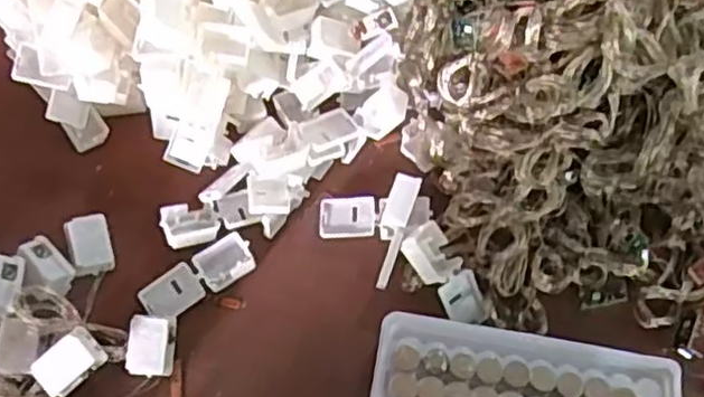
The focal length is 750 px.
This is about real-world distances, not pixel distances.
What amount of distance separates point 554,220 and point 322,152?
11.8 centimetres

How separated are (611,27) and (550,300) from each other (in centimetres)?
12.7

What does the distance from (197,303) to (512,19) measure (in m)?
0.194

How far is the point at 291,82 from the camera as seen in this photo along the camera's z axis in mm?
379

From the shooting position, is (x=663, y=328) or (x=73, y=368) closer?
(x=73, y=368)

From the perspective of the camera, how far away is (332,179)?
0.392 meters

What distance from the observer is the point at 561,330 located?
1.168 feet

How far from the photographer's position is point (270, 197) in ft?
1.200

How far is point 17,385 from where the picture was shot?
0.337 metres

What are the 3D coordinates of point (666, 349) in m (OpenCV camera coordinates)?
(0.148, 0.071, 0.352)

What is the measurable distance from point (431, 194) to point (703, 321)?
141mm

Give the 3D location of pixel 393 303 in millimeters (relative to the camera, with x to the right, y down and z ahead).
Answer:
(20, 51, 360)

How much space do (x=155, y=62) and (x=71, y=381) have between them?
5.93 inches

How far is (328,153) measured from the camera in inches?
14.72

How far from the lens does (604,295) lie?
0.352 metres

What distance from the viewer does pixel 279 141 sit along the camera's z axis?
38.0cm

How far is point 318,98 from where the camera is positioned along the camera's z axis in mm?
381

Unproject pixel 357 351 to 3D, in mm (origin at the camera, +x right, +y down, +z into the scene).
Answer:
(3, 72, 352)

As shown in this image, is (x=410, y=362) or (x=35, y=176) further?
(x=35, y=176)

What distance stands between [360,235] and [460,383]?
90mm
